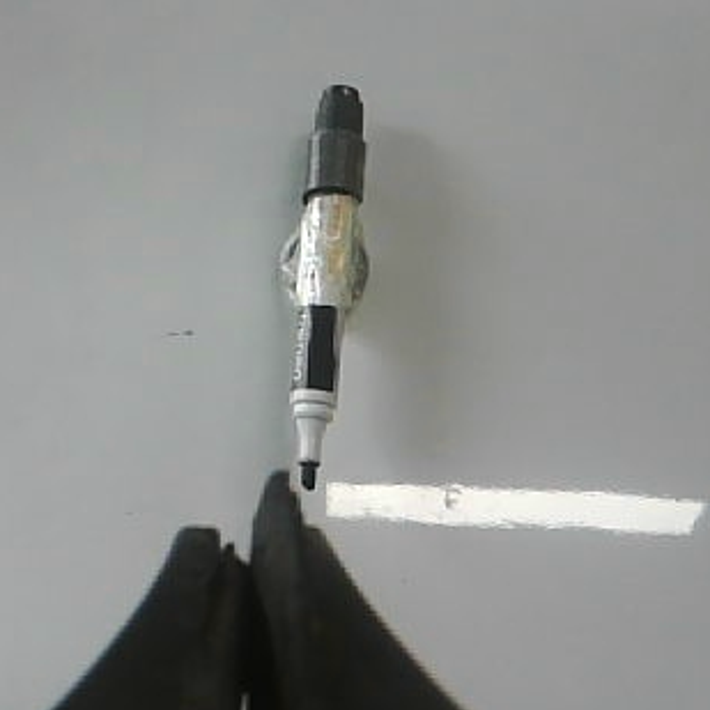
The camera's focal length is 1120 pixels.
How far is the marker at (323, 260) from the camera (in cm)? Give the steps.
True span ≈ 12.2 cm
Edges: (323, 93), (323, 440)
Span in the image = 440 − 93 = 347 px
Depth = focal length × true span ÷ span in the image = 1120 × 12.2 ÷ 347 = 39.4 cm
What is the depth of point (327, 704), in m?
0.09
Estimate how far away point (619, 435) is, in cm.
37.6
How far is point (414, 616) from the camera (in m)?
0.36
